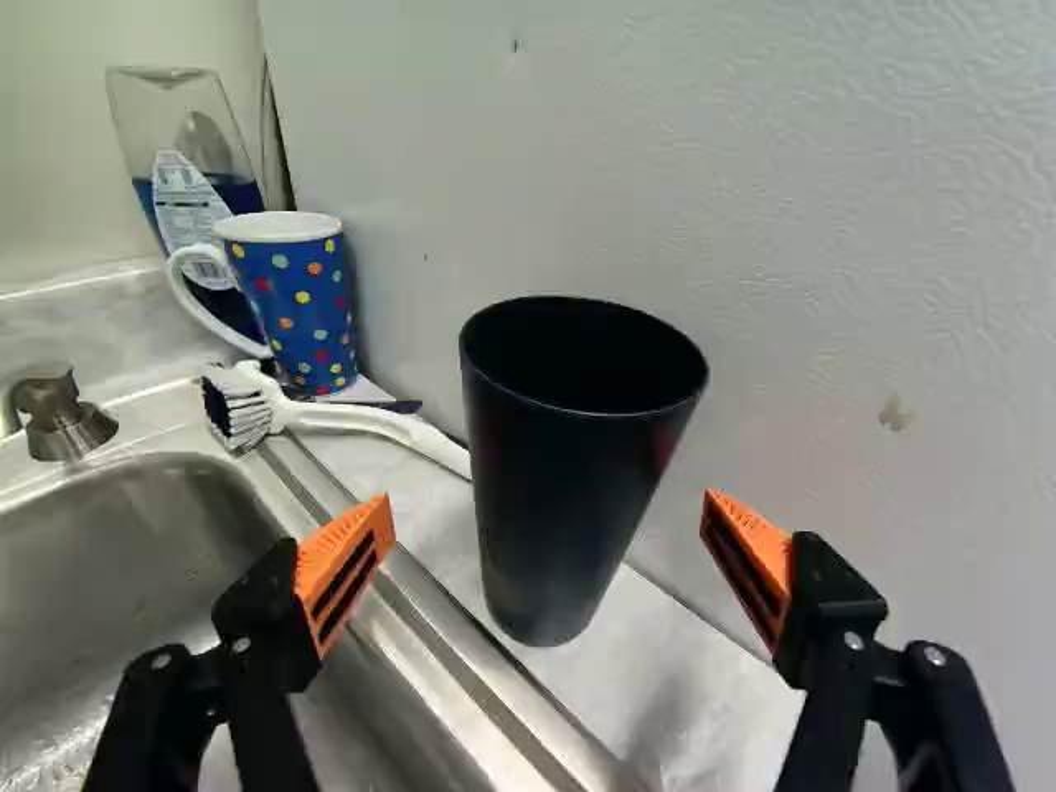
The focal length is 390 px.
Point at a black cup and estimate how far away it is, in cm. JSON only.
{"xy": [581, 388], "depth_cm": 18.7}
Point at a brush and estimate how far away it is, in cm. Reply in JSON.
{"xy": [248, 405], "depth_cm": 28.4}
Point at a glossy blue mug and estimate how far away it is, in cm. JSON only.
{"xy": [284, 256], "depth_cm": 28.3}
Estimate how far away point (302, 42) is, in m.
0.273
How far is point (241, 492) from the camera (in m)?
0.284
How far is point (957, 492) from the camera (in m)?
0.142
